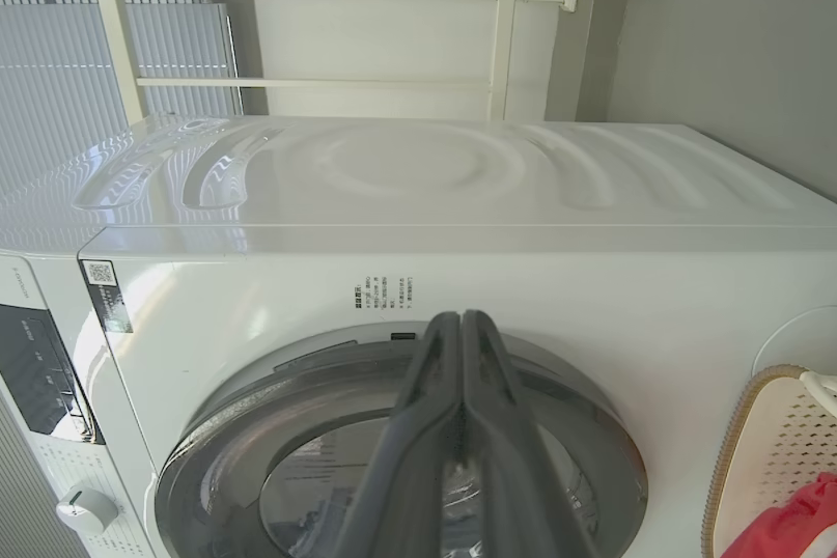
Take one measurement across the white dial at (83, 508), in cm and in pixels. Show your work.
Actual size ≈ 4.9 cm
Endpoints: (67, 494), (106, 528)
Size in the image = sqrt((106 - 67)^2 + (528 - 494)^2) = 52 px
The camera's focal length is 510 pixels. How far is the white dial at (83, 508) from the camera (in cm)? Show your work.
Distance from the camera = focal length * actual size / size in the image = 510 * 4.9 / 52 = 48.1 cm
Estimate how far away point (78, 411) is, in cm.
42.0
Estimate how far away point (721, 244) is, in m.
0.40
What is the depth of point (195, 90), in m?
1.05
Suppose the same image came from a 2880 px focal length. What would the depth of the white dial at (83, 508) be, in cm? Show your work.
Distance from the camera = focal length * actual size / size in the image = 2880 * 4.9 / 52 = 271.4 cm
